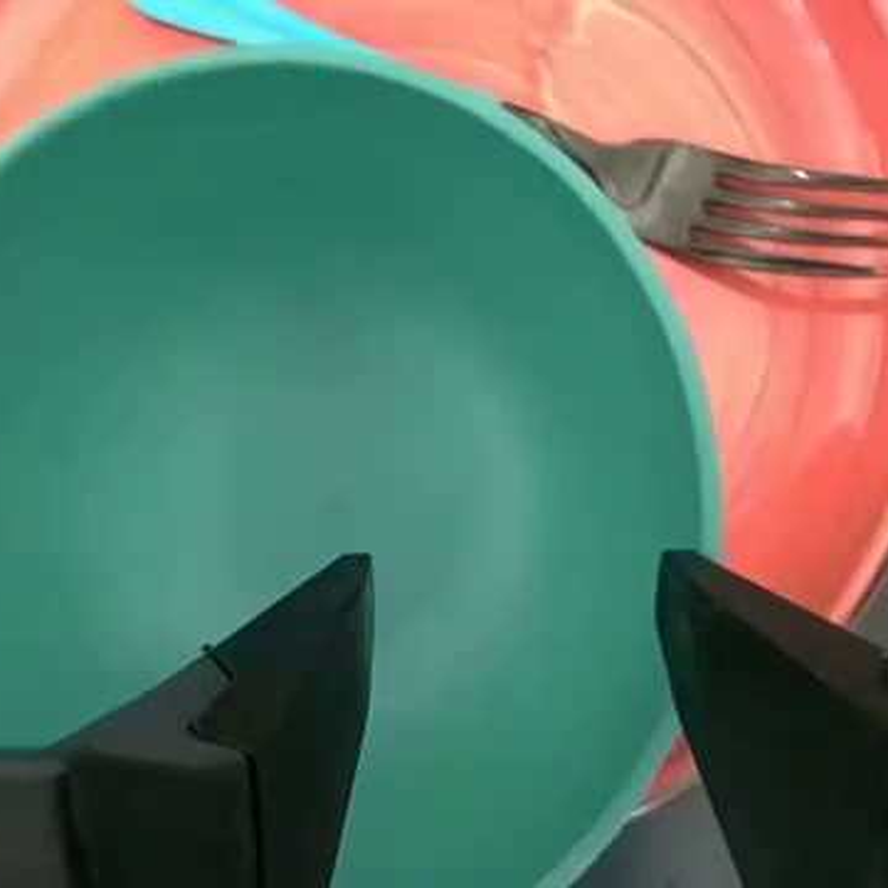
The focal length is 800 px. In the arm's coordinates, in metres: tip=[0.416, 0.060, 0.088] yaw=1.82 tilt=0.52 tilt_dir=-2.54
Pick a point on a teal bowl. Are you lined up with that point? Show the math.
Teal bowl: at (277, 336)
Going straight down, the gripper lands at: (538, 572)
Error right in the image ≈ -0.057 m
Error up in the image ≈ 0.051 m
Image right, in the arm's axes = (cos(yaw), sin(yaw)) = (cos(1.82), sin(1.82)) = (-0.247, 0.969)
Image up, in the arm's axes = (-sin(yaw), cos(yaw)) = (-0.969, -0.247)
Move = error right · image right + error up · image up = -0.057 · (-0.247, 0.969) + 0.051 · (-0.969, -0.247) = (-0.035, -0.068) m
Goal = tip + move = (0.416, 0.060) + (-0.035, -0.068) = (0.381, -0.008) m
Length of the move = √((-0.035)² + (-0.068)²) = 0.076 m
Lined up (within 0.02 m)? 0.076 ≥ 0.02, so no
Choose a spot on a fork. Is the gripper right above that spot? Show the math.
Fork: at (677, 183)
Going straight down, the gripper lands at: (538, 572)
Error right in the image ≈ 0.030 m
Error up in the image ≈ 0.087 m
Image right, in the arm's axes = (cos(yaw), sin(yaw)) = (cos(1.82), sin(1.82)) = (-0.247, 0.969)
Image up, in the arm's axes = (-sin(yaw), cos(yaw)) = (-0.969, -0.247)
Move = error right · image right + error up · image up = 0.030 · (-0.247, 0.969) + 0.087 · (-0.969, -0.247) = (-0.092, 0.008) m
Goal = tip + move = (0.416, 0.060) + (-0.092, 0.008) = (0.324, 0.068) m
Length of the move = √((-0.092)² + 0.008²) = 0.092 m
Lined up (within 0.02 m)? 0.092 ≥ 0.02, so no
